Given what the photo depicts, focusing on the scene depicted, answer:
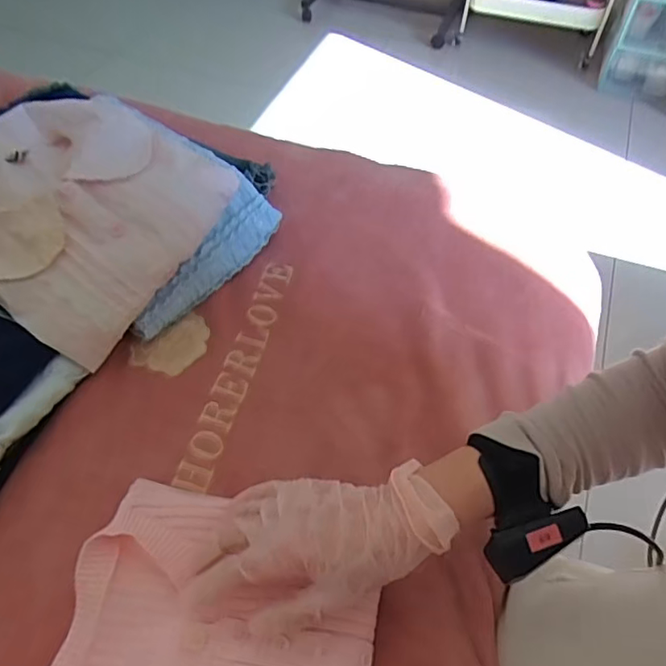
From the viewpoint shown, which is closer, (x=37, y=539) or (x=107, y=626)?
(x=107, y=626)

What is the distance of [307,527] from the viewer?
0.374 metres

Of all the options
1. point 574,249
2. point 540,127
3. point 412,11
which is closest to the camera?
point 540,127

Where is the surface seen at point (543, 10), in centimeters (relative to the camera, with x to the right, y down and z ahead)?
(59.2, -90.2, 152.5)

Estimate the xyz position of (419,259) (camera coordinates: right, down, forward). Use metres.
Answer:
(0.099, -0.083, 0.623)

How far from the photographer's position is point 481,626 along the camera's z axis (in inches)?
16.82

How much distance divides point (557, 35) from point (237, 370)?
1.682 m

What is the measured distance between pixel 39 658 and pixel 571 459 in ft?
1.378

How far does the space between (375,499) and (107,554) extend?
203mm

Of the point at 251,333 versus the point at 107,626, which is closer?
the point at 107,626

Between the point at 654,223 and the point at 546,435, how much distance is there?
1411 mm

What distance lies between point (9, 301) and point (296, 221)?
0.993ft

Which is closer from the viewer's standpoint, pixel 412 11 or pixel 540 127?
pixel 540 127

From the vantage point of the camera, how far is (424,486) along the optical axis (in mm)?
381

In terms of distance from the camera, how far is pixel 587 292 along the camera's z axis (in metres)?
1.653

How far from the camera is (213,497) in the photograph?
1.563 feet

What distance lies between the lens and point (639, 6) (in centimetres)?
150.6

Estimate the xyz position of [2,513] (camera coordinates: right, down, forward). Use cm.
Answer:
(-27.7, 15.1, 47.4)

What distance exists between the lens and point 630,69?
166.1 cm

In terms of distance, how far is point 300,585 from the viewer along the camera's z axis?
0.371 m

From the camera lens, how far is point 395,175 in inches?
29.23

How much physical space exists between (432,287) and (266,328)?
0.185 metres

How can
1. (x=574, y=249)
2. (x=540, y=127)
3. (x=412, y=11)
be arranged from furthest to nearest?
1. (x=412, y=11)
2. (x=574, y=249)
3. (x=540, y=127)
